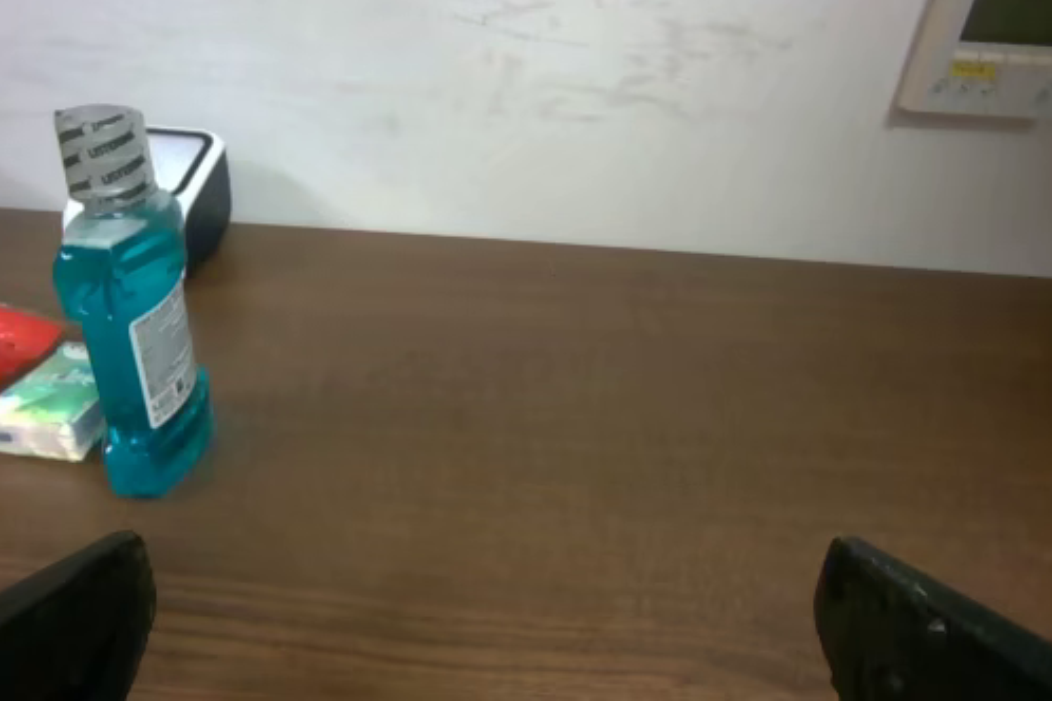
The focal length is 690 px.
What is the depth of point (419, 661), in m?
0.264
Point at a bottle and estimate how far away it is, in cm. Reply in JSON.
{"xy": [119, 269], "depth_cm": 27.3}
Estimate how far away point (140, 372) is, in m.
0.298
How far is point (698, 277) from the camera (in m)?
0.592
